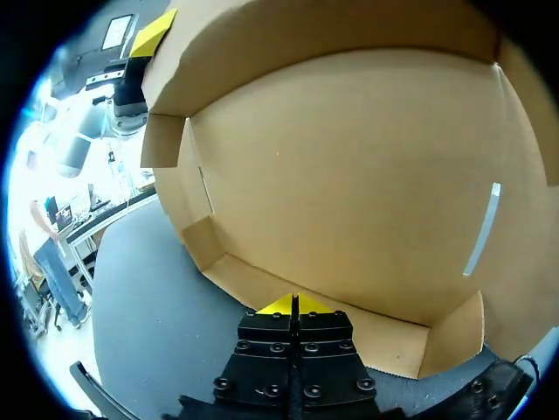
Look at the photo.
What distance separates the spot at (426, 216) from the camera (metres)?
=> 0.06 m.
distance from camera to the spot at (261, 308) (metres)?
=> 0.11 m.
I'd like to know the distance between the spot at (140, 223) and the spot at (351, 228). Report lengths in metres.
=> 0.43 m.
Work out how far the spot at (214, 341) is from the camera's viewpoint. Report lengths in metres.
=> 0.09 m.
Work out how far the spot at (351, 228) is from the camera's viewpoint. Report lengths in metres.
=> 0.09 m.
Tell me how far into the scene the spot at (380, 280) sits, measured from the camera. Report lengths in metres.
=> 0.09 m.
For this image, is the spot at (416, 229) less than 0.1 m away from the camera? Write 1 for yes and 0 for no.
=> 1
